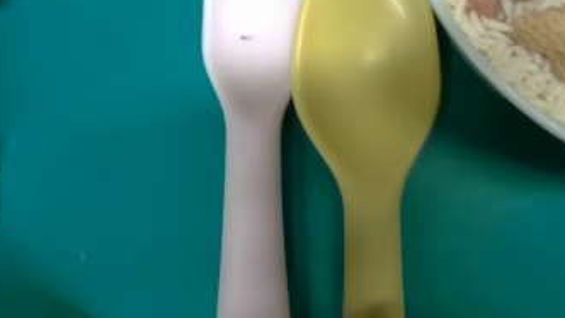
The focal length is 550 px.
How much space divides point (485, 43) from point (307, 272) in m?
0.066

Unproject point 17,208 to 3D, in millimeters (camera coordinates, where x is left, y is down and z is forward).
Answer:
(64, 12, 141)

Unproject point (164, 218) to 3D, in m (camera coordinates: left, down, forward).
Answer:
(0.028, 0.014, 0.136)

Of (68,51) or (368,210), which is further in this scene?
(68,51)

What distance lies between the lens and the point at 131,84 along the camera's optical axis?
0.138 metres

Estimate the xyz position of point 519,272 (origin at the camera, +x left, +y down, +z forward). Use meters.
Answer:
(-0.056, 0.027, 0.125)

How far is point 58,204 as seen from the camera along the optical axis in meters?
0.139

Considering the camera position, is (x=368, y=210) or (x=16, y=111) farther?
(x=16, y=111)

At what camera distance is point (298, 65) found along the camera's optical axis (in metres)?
0.123

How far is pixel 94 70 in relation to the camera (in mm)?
139

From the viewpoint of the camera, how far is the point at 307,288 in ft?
0.429

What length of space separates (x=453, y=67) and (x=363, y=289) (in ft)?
0.183

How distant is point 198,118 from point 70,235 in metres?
0.042

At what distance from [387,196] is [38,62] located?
0.091 m

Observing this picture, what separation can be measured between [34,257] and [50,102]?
3.8 cm

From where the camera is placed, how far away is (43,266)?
13.9cm

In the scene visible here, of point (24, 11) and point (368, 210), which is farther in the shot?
point (24, 11)

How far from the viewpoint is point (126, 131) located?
0.138 metres

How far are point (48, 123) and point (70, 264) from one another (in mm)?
35

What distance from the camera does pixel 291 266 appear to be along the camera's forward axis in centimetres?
13.2

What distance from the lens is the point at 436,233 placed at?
0.127 meters
